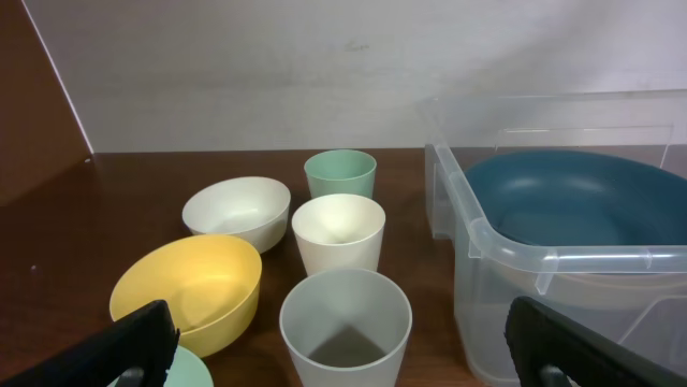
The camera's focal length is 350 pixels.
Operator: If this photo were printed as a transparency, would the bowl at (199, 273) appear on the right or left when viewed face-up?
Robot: Left
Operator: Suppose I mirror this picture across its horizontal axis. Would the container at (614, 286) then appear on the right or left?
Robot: Right
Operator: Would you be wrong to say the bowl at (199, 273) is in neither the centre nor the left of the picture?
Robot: Yes
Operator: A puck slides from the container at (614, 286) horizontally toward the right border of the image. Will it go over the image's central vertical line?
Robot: No
